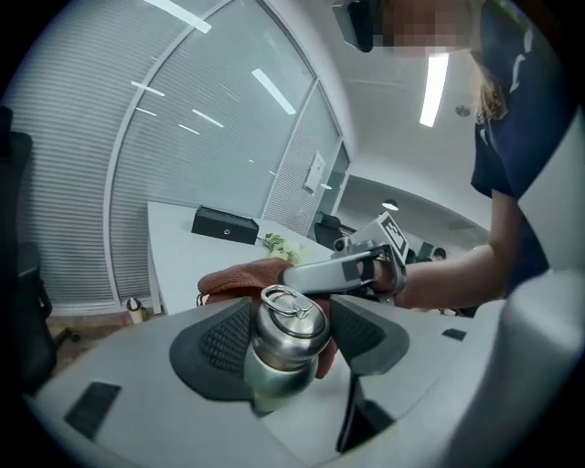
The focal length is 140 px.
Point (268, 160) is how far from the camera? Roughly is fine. about 1.1 m
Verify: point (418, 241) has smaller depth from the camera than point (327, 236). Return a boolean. false
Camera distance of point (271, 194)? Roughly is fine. about 1.3 m
